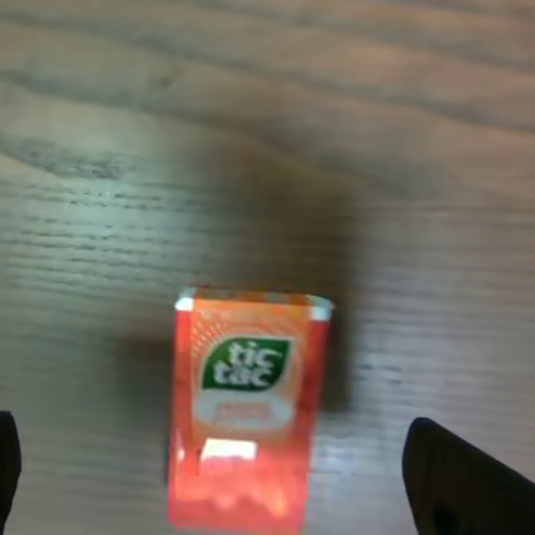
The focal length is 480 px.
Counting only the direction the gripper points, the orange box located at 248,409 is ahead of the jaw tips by 2.4 cm.
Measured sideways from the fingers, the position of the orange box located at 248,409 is 1.1 cm right.
